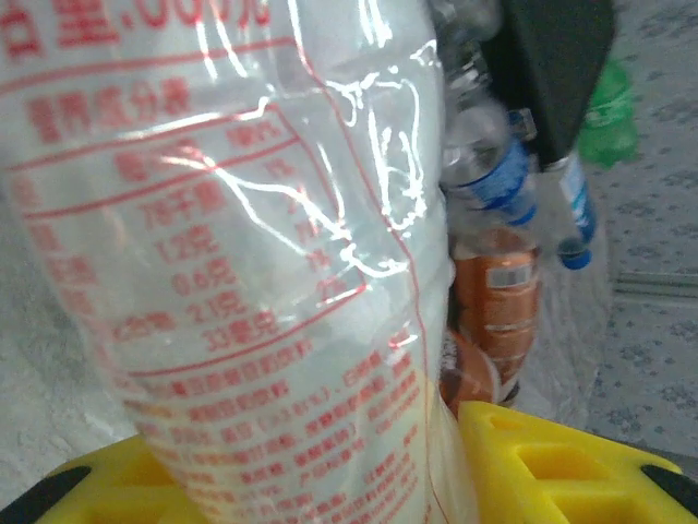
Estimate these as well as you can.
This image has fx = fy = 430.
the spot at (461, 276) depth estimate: 298 mm
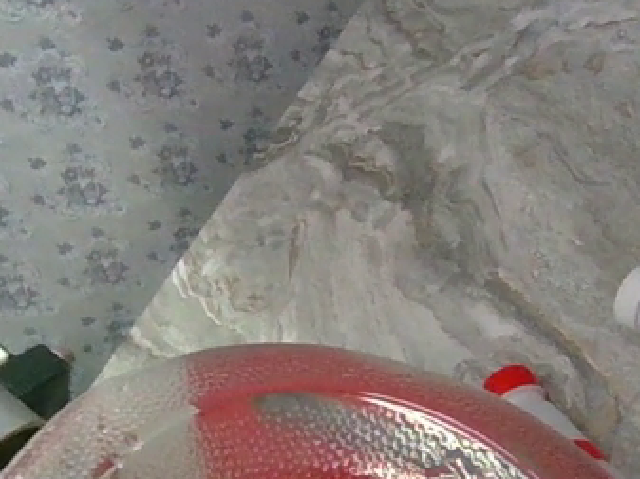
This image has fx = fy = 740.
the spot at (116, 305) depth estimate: 721 mm
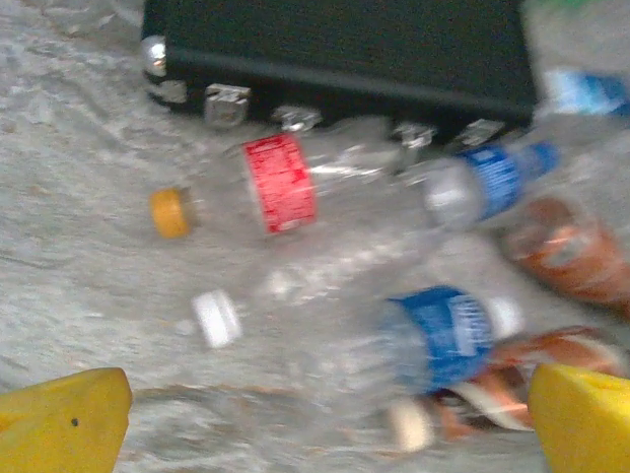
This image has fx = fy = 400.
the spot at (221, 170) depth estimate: 290 mm
